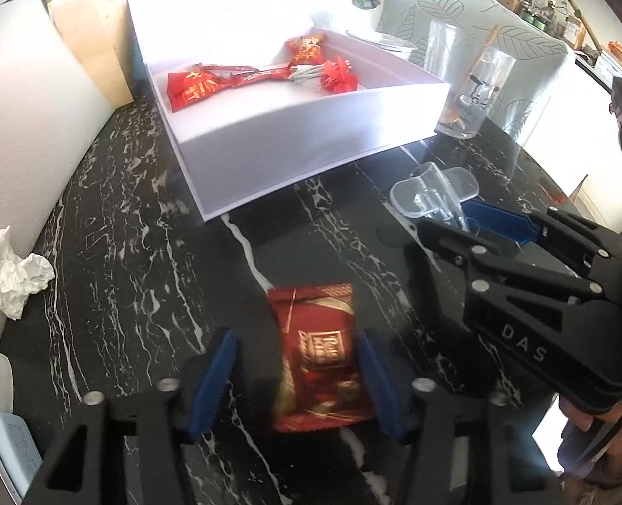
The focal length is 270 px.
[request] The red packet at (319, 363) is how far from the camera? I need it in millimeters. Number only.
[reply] 111
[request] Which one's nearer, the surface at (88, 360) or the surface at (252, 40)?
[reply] surface at (88, 360)
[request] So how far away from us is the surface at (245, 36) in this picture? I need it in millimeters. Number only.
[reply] 242
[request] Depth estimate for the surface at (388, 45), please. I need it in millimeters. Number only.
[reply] 239
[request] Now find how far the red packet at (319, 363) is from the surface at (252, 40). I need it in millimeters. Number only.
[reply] 351
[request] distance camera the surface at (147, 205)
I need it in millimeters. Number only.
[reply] 164
